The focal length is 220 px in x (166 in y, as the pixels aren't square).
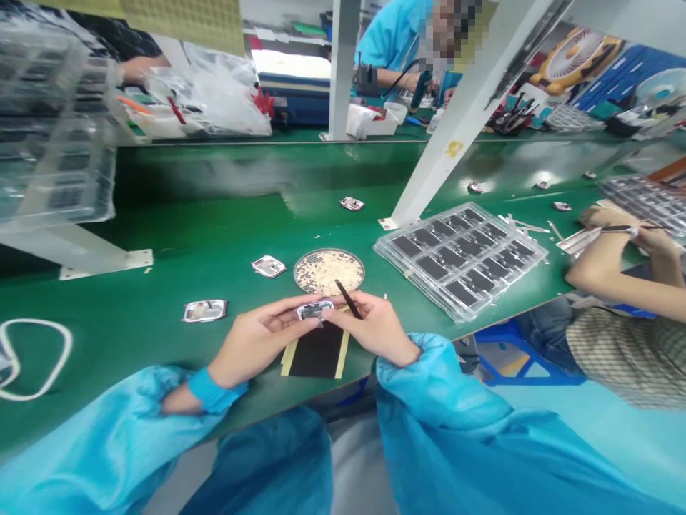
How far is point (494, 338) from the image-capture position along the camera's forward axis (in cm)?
74.4

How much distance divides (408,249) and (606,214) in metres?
0.538

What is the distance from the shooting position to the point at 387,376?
0.269 metres

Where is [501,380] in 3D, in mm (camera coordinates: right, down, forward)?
(671, 692, 868)

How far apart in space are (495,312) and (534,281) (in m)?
0.147

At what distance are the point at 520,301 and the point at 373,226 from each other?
35.2 centimetres

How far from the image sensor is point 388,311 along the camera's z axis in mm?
291

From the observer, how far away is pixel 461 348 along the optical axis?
0.799 meters

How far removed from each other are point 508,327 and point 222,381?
0.853 meters

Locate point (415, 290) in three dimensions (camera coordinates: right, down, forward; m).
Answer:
(0.129, 0.078, 0.384)

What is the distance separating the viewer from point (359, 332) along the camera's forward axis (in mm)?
270

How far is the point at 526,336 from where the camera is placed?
0.631m

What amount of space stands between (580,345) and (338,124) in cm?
101.4

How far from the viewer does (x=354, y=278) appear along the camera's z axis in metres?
0.381

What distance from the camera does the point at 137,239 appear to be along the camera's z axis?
43.7 cm

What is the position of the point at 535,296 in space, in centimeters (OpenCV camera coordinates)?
(39.2, 10.7, 40.8)

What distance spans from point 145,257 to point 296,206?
275mm

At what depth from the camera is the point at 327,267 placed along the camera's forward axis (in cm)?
38.8
